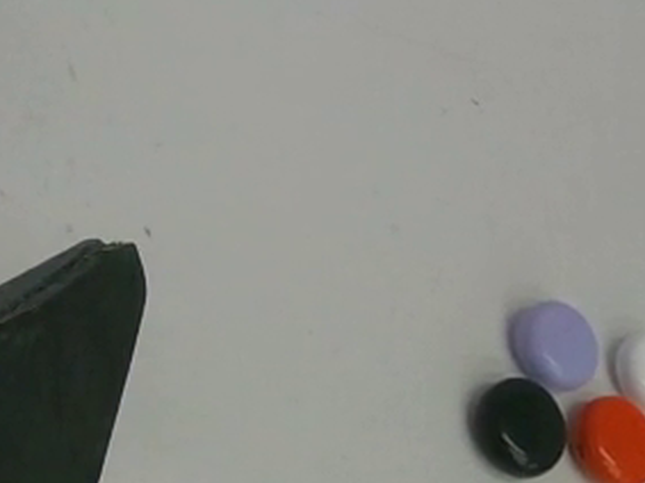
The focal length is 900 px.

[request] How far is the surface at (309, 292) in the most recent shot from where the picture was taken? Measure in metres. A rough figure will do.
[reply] ~0.44 m
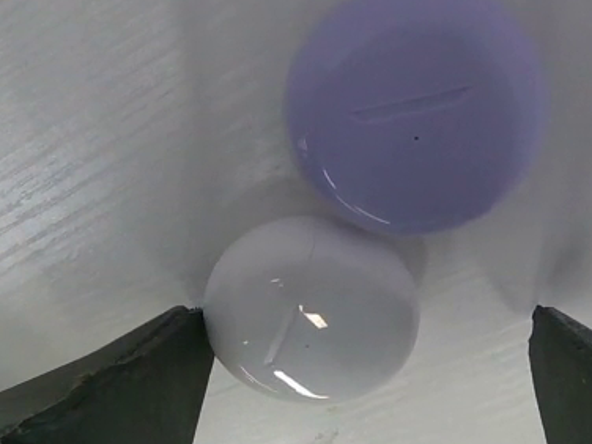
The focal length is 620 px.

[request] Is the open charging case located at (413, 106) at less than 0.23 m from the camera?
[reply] yes
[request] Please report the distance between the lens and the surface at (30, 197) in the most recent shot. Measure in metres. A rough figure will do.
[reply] ~0.15 m
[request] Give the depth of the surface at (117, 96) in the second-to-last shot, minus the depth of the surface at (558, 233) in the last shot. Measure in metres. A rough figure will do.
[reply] 0.31 m
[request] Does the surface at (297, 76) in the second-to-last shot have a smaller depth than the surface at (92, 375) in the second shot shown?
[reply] no
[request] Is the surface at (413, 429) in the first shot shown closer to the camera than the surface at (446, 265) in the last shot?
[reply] no
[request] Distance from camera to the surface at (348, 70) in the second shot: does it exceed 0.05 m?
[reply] yes
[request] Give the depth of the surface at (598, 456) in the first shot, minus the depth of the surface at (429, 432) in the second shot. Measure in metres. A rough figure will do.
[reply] 0.28 m
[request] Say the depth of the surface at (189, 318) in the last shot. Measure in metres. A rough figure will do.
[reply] ~0.14 m
